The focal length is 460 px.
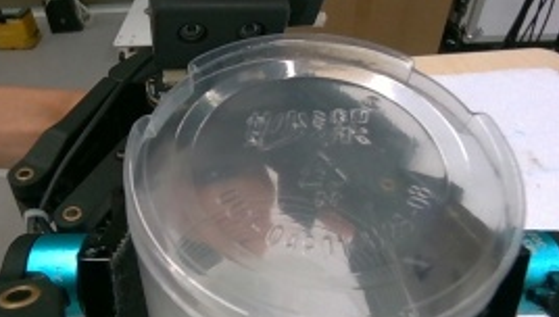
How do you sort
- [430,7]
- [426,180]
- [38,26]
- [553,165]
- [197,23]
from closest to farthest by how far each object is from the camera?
1. [426,180]
2. [197,23]
3. [553,165]
4. [430,7]
5. [38,26]

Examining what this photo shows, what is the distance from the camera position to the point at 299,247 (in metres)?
0.071

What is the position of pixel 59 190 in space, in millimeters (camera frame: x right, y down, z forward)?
(-64, 9, 127)

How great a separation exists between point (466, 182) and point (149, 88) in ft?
0.390

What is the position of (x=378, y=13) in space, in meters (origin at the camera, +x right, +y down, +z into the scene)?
(0.389, -0.577, 1.899)

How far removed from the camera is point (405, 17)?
6.340 feet

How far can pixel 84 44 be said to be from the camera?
2.073 metres

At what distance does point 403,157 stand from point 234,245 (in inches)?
1.48

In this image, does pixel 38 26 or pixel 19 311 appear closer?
pixel 19 311

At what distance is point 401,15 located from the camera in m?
1.924

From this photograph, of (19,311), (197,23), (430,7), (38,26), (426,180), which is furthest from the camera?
(38,26)

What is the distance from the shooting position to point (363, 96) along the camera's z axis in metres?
0.097

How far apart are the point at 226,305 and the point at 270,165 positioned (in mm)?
26

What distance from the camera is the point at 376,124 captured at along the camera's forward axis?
92mm

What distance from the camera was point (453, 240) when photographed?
0.077m

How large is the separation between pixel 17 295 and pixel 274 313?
0.127 ft

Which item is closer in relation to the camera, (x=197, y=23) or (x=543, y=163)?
(x=197, y=23)

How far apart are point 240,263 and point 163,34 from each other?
0.106 metres

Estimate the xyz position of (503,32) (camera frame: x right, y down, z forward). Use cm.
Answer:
(94.8, -53.4, 207.0)

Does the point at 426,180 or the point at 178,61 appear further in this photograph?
the point at 178,61

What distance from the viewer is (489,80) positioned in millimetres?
551

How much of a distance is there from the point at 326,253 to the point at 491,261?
0.027 m

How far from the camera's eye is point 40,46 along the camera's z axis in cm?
205.4
